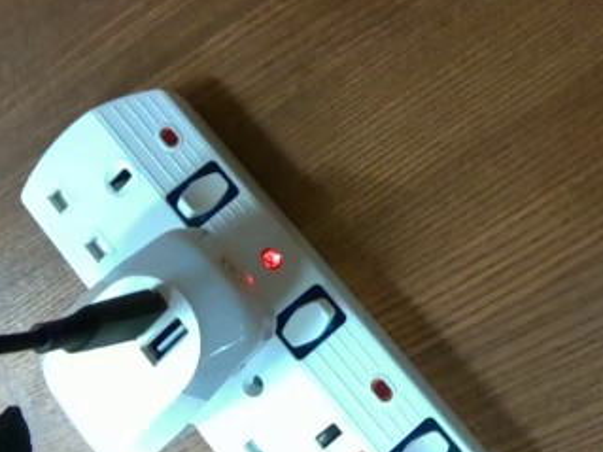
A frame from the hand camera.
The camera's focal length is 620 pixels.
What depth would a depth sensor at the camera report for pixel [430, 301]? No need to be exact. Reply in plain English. That's 8 inches.
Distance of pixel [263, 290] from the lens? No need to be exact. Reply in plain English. Estimated at 8 inches.
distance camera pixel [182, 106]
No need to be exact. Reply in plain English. The depth is 8 inches.
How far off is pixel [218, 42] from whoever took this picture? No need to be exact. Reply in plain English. 9 inches or so.
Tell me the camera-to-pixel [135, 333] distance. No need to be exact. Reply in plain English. The depth is 6 inches.
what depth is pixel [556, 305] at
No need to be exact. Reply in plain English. Its depth is about 8 inches.
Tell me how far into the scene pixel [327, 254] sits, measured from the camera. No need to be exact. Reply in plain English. Roughly 8 inches.
